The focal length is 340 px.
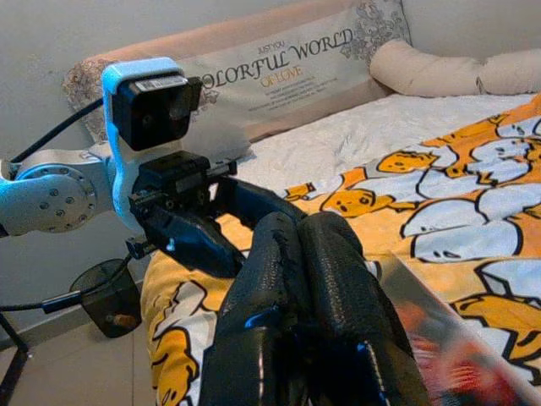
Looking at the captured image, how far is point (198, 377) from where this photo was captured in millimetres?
399

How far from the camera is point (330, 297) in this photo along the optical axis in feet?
0.212

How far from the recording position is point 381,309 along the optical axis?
0.064 meters

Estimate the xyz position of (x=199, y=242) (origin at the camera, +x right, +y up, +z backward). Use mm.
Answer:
(-32, -19, -162)

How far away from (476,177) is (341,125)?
68.3 centimetres

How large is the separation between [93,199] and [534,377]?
1.264 feet

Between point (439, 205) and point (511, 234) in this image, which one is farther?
point (439, 205)

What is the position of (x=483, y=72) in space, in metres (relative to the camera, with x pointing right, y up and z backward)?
(0.719, 0.428, -1.123)

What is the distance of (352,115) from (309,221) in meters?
1.337

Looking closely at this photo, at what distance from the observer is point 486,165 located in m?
0.664

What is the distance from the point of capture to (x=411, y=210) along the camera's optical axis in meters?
0.582

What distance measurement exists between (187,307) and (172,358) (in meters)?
0.081

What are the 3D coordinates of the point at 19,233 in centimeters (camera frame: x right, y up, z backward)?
(-18.4, -2.3, -25.3)

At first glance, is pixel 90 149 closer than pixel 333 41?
Yes

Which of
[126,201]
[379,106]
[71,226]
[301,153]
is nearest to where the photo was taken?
[126,201]

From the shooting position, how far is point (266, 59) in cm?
140.0

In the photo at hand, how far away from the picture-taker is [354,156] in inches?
36.90

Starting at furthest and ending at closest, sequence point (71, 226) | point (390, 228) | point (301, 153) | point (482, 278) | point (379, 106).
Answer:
point (379, 106)
point (301, 153)
point (390, 228)
point (482, 278)
point (71, 226)

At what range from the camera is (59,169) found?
0.252 metres

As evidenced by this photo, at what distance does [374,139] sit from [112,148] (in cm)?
91.7

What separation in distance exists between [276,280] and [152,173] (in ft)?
0.510

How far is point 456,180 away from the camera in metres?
0.638

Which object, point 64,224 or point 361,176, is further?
point 361,176
